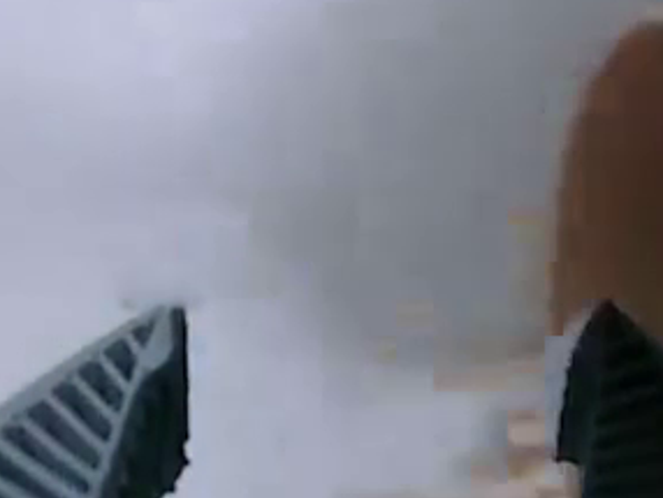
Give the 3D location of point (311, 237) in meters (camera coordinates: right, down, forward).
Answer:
(-0.004, -0.002, 0.194)

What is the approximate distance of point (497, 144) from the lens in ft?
0.614

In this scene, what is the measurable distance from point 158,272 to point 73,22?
0.162 ft

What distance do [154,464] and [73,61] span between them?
89mm

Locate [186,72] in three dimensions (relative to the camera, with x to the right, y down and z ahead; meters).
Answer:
(-0.025, -0.031, 0.183)

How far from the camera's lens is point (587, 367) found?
0.127 m

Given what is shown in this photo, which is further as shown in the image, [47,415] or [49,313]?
[49,313]

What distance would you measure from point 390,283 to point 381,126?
0.098 feet

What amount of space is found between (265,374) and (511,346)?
0.150ft

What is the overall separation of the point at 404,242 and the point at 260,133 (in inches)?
1.29

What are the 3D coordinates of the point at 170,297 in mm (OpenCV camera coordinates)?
(-30, 9, 199)

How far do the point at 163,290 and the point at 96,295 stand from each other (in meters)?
0.013

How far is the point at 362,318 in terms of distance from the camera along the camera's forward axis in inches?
7.86

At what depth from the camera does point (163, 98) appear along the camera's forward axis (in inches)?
7.27

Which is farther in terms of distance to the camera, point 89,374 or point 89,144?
point 89,144

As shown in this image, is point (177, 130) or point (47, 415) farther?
point (177, 130)

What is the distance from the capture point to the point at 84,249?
0.642 feet

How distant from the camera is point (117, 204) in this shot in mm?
192

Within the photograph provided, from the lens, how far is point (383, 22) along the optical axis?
0.589ft

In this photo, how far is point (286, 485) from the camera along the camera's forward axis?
0.211 meters

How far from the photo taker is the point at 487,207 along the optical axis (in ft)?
0.627
